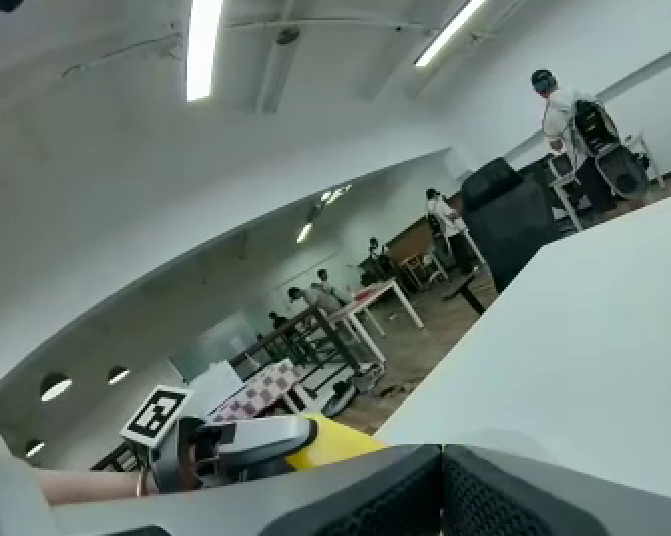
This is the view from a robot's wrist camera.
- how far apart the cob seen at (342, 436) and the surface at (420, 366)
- 2.57 meters
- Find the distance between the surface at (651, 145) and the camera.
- 2.30 meters
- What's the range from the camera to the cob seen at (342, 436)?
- 0.23 meters
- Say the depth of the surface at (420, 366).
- 2.58 meters
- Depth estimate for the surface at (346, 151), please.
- 4.24 meters
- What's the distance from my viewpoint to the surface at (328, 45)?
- 3.35 meters
